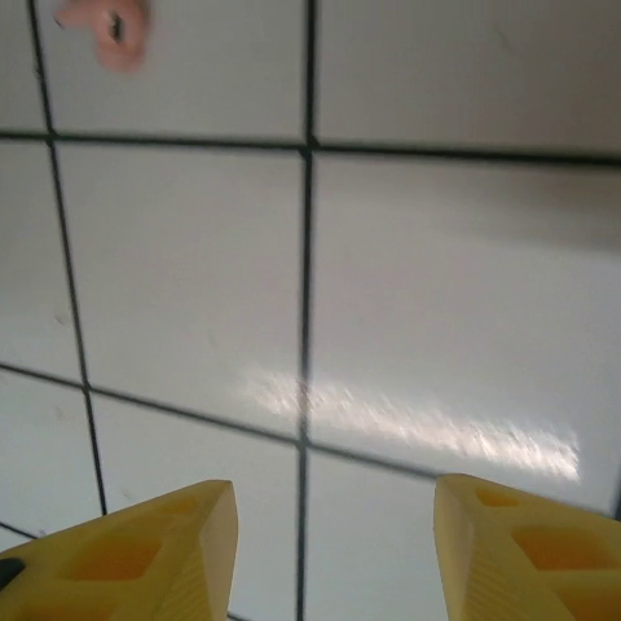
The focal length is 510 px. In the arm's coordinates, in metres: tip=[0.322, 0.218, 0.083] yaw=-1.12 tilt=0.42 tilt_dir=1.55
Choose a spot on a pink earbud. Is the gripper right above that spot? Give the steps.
Pink earbud: pixel (113, 29)
Going straight down, the gripper lands at: (417, 367)
Gap right in the image ≈ -0.085 m
Gap up in the image ≈ 0.099 m
Image right, in the arm's axes = (cos(yaw), sin(yaw)) = (cos(-1.12), sin(-1.12)) = (0.436, -0.900)
Image up, in the arm's axes = (-sin(yaw), cos(yaw)) = (0.900, 0.436)
Move = gap right × image right + gap up × image up = -0.085 × (0.436, -0.900) + 0.099 × (0.900, 0.436) = (0.052, 0.120) m
Goal = tip + move = (0.322, 0.218) + (0.052, 0.120) = (0.374, 0.338) m
Distance to move = √(0.052² + 0.120²) = 0.131 m
Lined up (within 0.02 m)? 0.131 ≥ 0.02, so no
